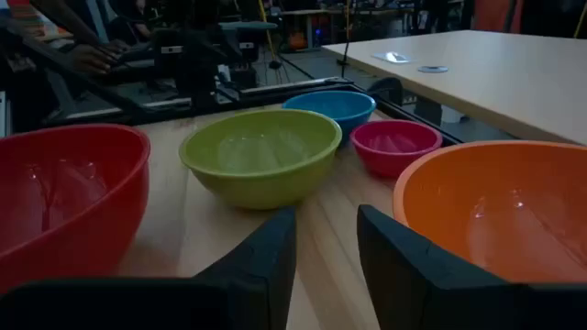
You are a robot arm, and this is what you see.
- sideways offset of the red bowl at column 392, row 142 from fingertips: right by 13cm
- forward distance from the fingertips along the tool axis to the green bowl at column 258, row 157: 31cm
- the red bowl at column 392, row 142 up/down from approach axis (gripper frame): down by 6cm
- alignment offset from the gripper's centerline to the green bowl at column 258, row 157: left by 7cm and down by 8cm
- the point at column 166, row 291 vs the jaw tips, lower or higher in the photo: lower
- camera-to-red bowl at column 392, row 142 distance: 43cm
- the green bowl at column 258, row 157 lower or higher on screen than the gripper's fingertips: higher
